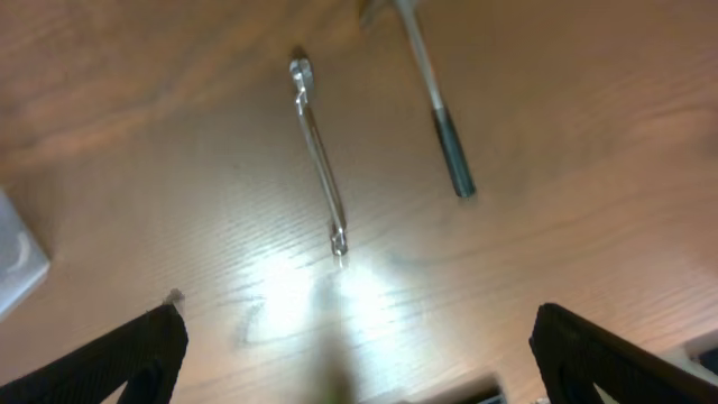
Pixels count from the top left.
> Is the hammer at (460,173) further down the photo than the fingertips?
No.
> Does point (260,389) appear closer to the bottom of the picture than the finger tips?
Yes.
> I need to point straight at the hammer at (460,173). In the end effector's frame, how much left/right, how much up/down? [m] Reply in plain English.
Aligning the claw with the hammer at (460,173) in the end effector's frame takes 0.09 m right and 0.04 m down.
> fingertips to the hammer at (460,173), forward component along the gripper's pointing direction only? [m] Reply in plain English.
Moving straight along its axis, the tool tip reaches the level of the hammer at (460,173) after 0.22 m.
